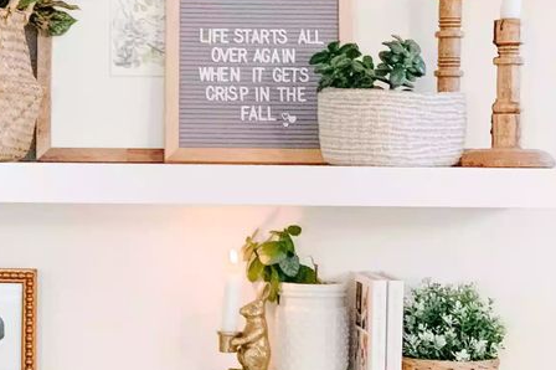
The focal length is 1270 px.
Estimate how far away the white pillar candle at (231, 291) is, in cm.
184.8
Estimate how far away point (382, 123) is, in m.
1.74
